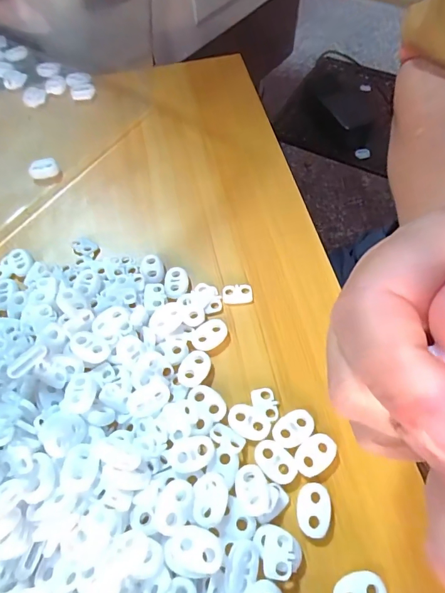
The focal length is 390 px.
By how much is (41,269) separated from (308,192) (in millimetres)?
873

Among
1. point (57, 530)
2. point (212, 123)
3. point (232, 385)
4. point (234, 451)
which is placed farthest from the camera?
point (212, 123)

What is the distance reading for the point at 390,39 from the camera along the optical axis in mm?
1299

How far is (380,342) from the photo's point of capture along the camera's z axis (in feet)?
0.291

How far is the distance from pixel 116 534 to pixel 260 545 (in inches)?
2.47

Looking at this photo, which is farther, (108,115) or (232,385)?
(108,115)

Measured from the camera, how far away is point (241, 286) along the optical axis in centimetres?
24.7

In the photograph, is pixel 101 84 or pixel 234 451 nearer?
pixel 234 451

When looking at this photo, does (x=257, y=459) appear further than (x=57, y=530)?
Yes

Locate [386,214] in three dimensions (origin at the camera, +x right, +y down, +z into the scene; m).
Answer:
(0.407, -0.203, 0.973)

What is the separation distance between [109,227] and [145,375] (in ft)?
0.404

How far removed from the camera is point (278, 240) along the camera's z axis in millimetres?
274

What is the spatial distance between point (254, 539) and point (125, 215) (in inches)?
8.77

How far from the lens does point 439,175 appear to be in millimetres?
207

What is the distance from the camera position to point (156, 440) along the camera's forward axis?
19.5cm

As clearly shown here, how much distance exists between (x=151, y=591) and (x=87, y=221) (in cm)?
22.7

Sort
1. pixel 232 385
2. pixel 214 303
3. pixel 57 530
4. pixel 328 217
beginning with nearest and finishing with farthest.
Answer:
1. pixel 57 530
2. pixel 232 385
3. pixel 214 303
4. pixel 328 217

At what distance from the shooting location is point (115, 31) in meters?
0.647

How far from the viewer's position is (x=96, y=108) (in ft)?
1.158

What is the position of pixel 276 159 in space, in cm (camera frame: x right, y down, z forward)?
(4.3, -10.8, 30.8)

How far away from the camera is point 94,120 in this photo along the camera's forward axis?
350 millimetres

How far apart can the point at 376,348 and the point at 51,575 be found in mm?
166

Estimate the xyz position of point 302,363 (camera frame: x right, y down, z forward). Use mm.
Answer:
(46, 38, 224)
